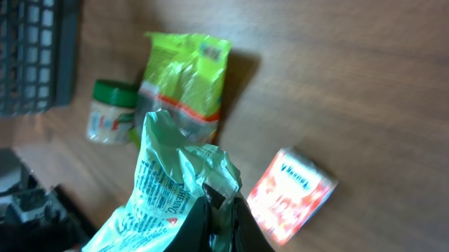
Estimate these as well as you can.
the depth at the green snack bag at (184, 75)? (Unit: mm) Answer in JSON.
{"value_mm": 268}

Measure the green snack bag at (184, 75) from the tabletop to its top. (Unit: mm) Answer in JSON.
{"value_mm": 35}

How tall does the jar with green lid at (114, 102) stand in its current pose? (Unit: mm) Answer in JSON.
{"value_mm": 65}

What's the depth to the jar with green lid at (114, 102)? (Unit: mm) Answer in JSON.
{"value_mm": 301}

